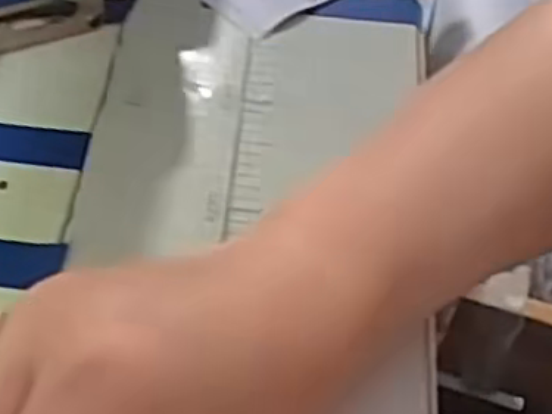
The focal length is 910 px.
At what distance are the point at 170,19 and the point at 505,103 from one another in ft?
0.46

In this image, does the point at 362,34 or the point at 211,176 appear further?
the point at 362,34

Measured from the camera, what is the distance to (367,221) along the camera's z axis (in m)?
0.27

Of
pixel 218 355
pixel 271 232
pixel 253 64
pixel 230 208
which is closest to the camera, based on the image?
pixel 218 355

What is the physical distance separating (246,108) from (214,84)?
0.02 meters

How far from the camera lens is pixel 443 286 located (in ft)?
0.87

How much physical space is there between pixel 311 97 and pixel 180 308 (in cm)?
14.7

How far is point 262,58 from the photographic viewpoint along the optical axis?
35.0 cm

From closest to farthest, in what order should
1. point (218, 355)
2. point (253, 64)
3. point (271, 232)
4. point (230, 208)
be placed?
point (218, 355), point (271, 232), point (230, 208), point (253, 64)

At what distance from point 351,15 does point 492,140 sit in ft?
0.34

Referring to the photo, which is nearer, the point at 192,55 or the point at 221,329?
the point at 221,329

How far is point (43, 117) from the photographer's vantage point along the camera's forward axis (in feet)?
1.07

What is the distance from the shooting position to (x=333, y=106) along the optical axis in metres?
0.34

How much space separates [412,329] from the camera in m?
0.26

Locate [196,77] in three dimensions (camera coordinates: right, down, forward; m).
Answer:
(-0.031, -0.050, 0.344)

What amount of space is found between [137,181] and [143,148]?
0.01m

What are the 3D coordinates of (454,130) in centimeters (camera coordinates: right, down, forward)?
(5.8, -2.5, 29.7)

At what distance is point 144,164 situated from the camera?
318 mm

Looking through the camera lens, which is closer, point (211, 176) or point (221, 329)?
point (221, 329)

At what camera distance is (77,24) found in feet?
1.15

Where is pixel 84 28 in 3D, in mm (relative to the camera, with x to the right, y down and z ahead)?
(-76, -70, 352)

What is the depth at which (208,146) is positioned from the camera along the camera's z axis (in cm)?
32.6

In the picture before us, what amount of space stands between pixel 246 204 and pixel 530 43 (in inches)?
4.45
